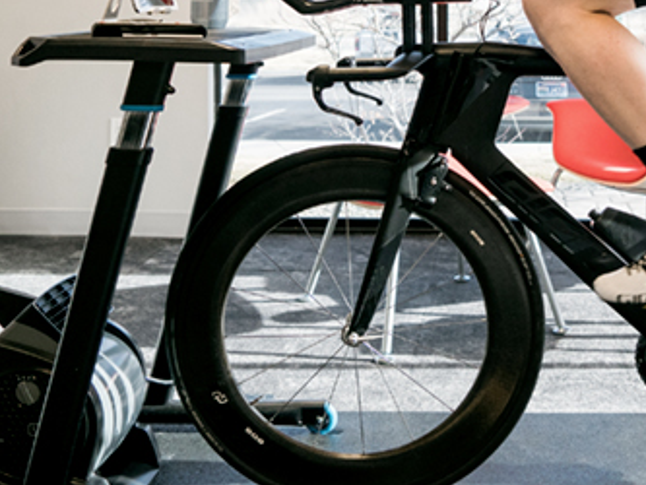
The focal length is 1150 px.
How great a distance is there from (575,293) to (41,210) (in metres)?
2.23

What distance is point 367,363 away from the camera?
2.74 metres

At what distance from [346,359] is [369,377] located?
7cm

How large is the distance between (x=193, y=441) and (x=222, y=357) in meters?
0.51

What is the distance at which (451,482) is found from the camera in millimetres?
1949

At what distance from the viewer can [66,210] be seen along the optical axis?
4.73 m

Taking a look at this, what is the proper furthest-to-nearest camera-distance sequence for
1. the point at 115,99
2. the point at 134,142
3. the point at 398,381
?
the point at 115,99 > the point at 398,381 > the point at 134,142

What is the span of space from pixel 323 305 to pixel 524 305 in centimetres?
168

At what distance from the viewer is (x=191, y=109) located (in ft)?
15.2

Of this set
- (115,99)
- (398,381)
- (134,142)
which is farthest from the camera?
(115,99)

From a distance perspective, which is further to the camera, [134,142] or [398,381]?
[398,381]

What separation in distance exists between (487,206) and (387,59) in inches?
11.9

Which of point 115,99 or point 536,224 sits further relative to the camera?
point 115,99

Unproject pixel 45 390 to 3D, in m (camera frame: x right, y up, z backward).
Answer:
(-0.42, -0.23, -1.87)

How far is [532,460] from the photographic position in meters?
2.24

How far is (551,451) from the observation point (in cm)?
229

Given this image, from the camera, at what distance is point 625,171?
3.11 m

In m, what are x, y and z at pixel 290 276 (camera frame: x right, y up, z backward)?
(-0.10, -0.11, -3.78)

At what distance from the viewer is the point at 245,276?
3.72 meters

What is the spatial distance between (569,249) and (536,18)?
0.40 meters

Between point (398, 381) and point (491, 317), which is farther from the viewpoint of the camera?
point (398, 381)

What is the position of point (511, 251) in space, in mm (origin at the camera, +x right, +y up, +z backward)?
(310, -15, -1874)

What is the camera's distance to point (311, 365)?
2834 millimetres
